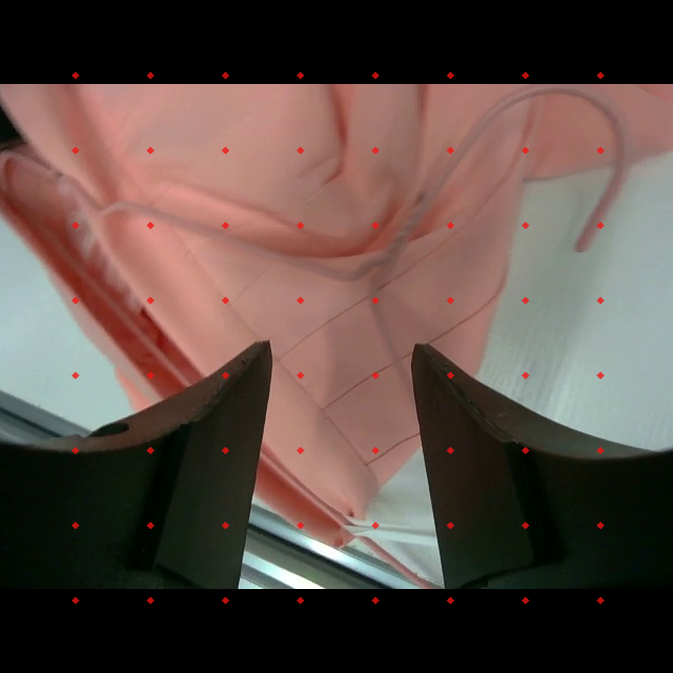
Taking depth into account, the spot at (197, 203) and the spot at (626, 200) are 23 cm apart.
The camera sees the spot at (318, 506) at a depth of 24 cm.
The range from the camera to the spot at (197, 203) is 22 cm.
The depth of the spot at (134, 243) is 23 cm.
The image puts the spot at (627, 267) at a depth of 22 cm.
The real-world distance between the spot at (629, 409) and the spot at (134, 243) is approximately 29 cm.
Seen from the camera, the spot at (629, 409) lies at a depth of 22 cm.
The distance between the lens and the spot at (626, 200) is 21 cm.
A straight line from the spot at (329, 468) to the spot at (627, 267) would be 19 cm long.
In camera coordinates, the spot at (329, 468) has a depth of 23 cm.
